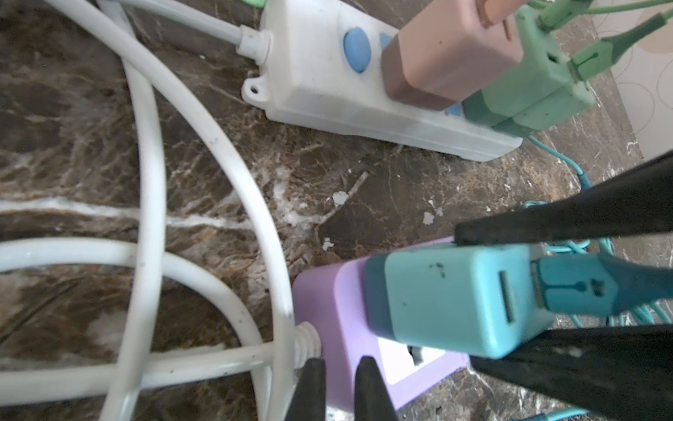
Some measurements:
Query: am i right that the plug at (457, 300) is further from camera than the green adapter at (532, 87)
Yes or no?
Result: no
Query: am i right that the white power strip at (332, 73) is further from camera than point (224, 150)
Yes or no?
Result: yes
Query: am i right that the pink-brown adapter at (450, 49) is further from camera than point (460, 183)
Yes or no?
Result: no
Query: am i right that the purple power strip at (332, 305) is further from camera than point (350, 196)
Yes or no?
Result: no
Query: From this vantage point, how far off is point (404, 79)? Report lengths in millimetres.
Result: 139mm
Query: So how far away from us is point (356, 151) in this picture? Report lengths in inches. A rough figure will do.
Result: 7in
